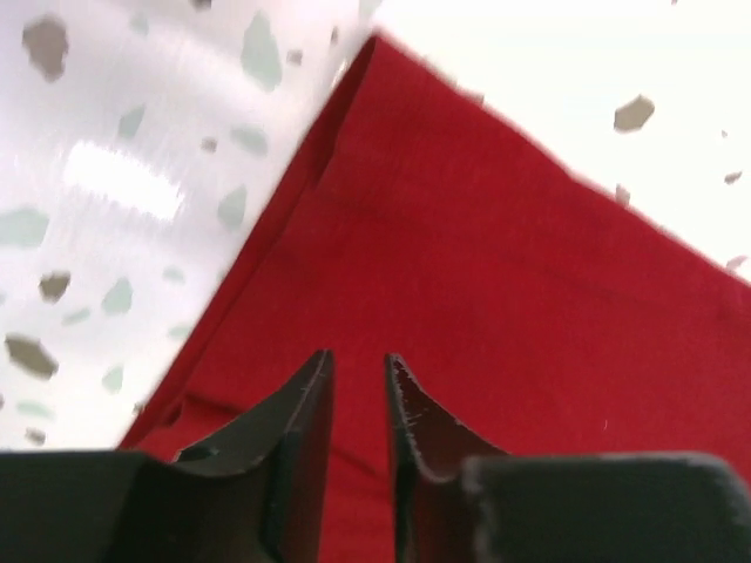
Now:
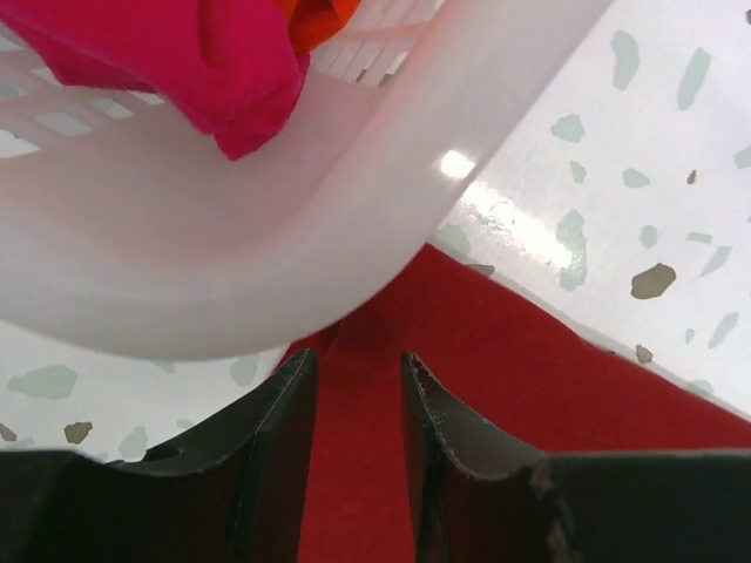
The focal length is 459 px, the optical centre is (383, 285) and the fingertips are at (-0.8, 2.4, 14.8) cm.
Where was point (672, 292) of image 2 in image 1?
[651, 125]
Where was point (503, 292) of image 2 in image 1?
[495, 120]
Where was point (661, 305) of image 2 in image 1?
[640, 139]
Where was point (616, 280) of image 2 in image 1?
[600, 112]
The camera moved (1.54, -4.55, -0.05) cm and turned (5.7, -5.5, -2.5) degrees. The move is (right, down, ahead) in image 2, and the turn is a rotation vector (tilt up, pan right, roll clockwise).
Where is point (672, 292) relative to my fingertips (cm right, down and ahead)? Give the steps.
Same point in image 1: (651, 125)
Lens distortion: small
Without the rotation = (651, 125) rotated by (-5.7, 5.5, 2.5) degrees = (711, 179)
Disparity in y = 179 − 292 = -113 px
Pixels from centre = 179 − 285 = -106 px
Depth = (focal length × move down − pixels from centre × move ahead) / disparity = (459 × (-4.55) − (-106) × (-0.05)) / (-113) = (-2088.45 − 5.3) / (-113) = -2093.75 / (-113) = 18.5 cm
Right of the camera ≈ 11.8 cm
Down from the camera ≈ 0.3 cm
From the fingertips = (right, down, depth) − fingertips = (11.8, 0.3, 18.5) − (-0.8, 2.4, 14.8) = (12.6, -2.1, 3.7) cm
Between the fingers? no
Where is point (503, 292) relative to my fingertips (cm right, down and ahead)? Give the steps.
Same point in image 1: (495, 120)
Lens distortion: small
Without the rotation = (495, 120) rotated by (-5.7, 5.5, 2.5) degrees = (545, 172)
Disparity in y = 172 − 292 = -120 px
Pixels from centre = 172 − 285 = -113 px
Depth = (focal length × move down − pixels from centre × move ahead) / disparity = (459 × (-4.55) − (-113) × (-0.05)) / (-120) = (-2088.45 − 5.65) / (-120) = -2094.1 / (-120) = 17.5 cm
Right of the camera = (x − centre x) × depth / focal length = (503 − 383) × 17.5 / 459 = 4.6 cm
Down from the camera = (y − centre y) × depth / focal length = (292 − 285) × 17.5 / 459 = 0.3 cm
From the fingertips = (right, down, depth) − fingertips = (4.6, 0.3, 17.5) − (-0.8, 2.4, 14.8) = (5.4, -2.1, 2.7) cm
Between the fingers? no
